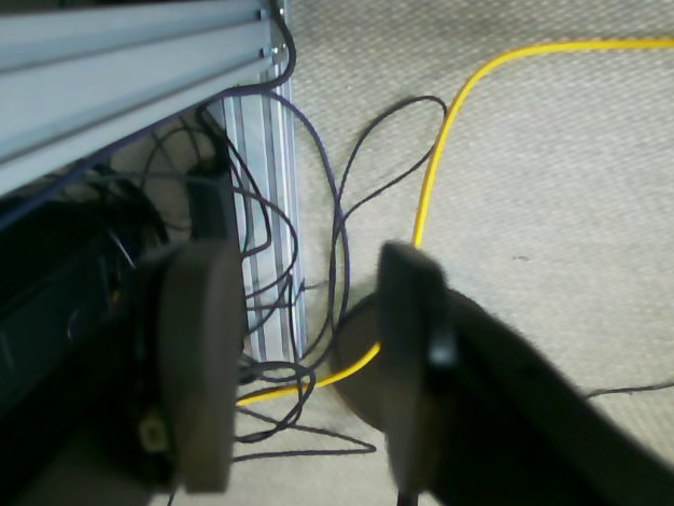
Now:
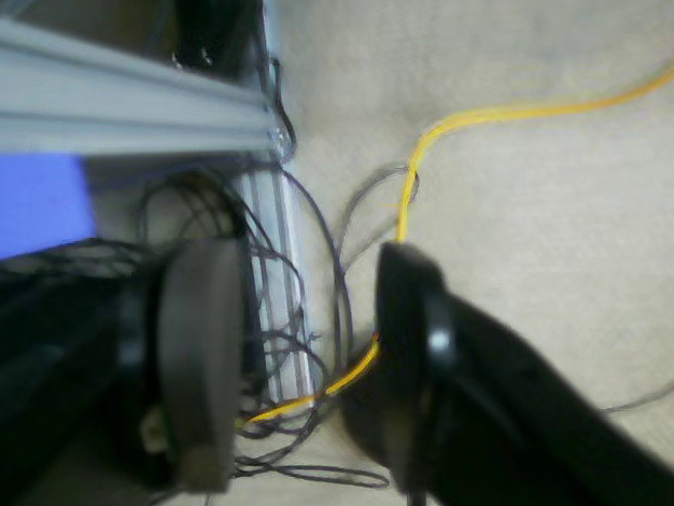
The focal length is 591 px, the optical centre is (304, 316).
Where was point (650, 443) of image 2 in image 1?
[665, 424]
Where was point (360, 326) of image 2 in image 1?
[359, 278]
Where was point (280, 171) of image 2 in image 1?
[274, 97]
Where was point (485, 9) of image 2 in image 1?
out of view
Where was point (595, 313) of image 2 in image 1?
[635, 288]
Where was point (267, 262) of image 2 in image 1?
[251, 201]
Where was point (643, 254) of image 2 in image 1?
out of view
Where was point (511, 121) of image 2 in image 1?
[577, 46]
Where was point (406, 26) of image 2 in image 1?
out of view
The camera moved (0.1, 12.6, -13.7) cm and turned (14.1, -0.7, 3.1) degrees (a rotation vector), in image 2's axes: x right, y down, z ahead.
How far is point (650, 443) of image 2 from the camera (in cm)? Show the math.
In image 1: (665, 424)
Lens distortion: small
Without the rotation = (665, 424) rotated by (-14.1, 0.7, -3.1) degrees = (713, 564)
Shift in y = 564 - 443 = 121 px
Pixels from centre = 564 - 316 = 248 px
Depth = (focal length * move down - pixels from centre * move ahead) / shift = (591 * 12.6 - 248 * (-13.7)) / 121 = (7446.6 - (-3397.6)) / 121 = 10844.2 / 121 = 89.6 cm
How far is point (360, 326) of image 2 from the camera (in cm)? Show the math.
In image 1: (359, 278)
Lens distortion: small
Without the rotation = (359, 278) rotated by (-14.1, 0.7, -3.1) degrees = (369, 421)
Shift in y = 421 - 326 = 95 px
Pixels from centre = 421 - 316 = 105 px
Depth = (focal length * move down - pixels from centre * move ahead) / shift = (591 * 12.6 - 105 * (-13.7)) / 95 = (7446.6 - (-1438.5)) / 95 = 8885.1 / 95 = 93.5 cm
